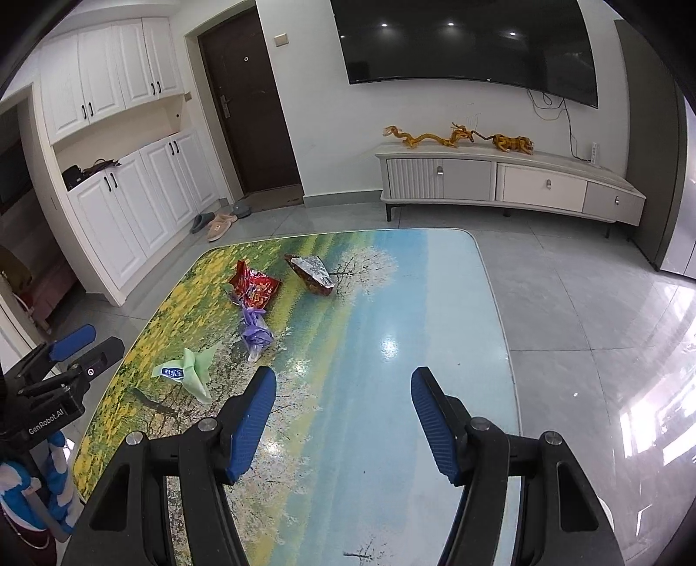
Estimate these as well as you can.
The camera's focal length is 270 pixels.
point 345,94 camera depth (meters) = 1.2
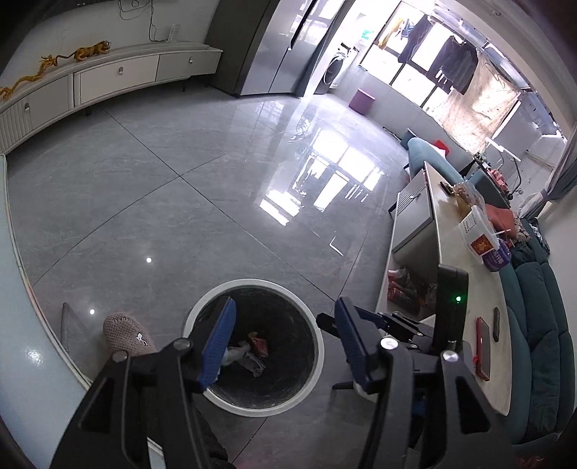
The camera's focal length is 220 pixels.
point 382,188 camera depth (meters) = 1.5
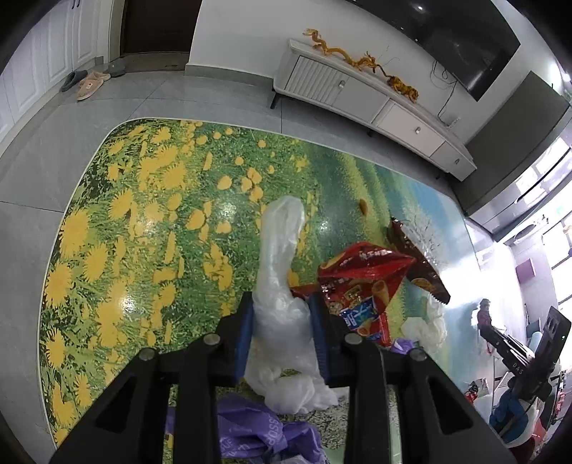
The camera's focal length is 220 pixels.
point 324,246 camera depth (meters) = 0.2
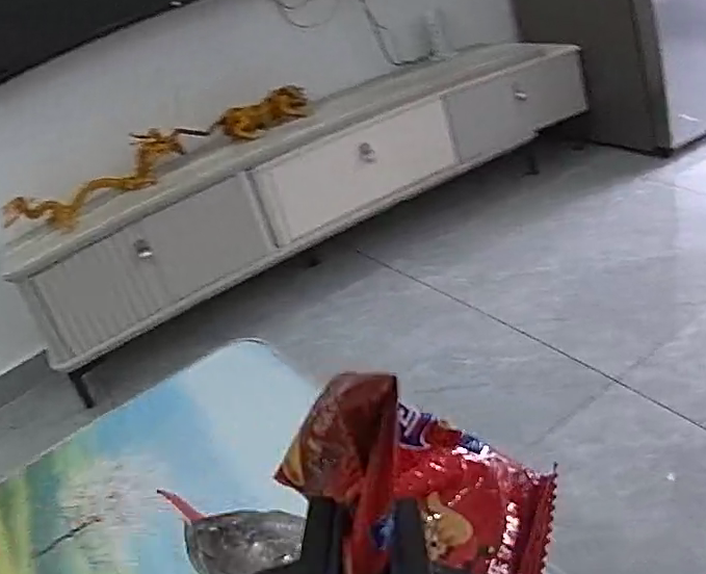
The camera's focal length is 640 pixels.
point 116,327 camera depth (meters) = 1.5
